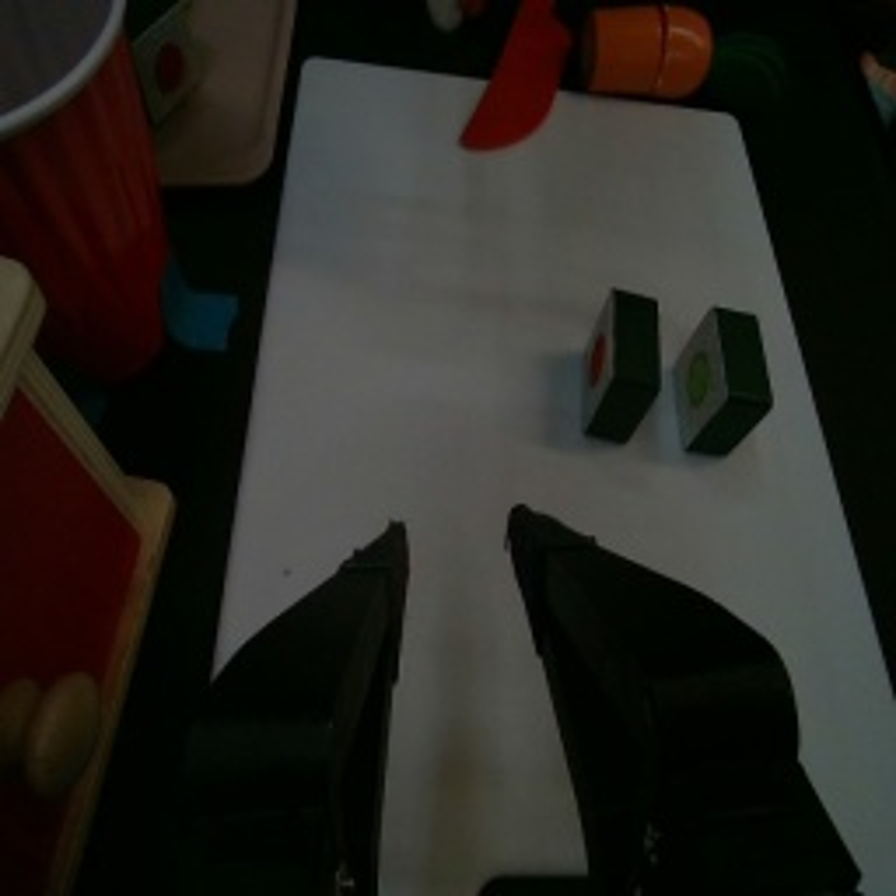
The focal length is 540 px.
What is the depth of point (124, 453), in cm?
22.5
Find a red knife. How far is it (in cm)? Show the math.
Pixel: (516, 82)
Opposite edges: (495, 68), (556, 95)
Apparent span = sqrt((556 - 495)**2 + (95 - 68)**2) = 67 px
Physical span ~ 3.9 cm
Distance from the camera = focal length * physical span / apparent span = 540 * 3.9 / 67 = 31.4 cm
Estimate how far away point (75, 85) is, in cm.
14.6
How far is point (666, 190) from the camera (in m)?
0.312
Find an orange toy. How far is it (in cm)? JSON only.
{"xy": [645, 47], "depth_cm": 31.7}
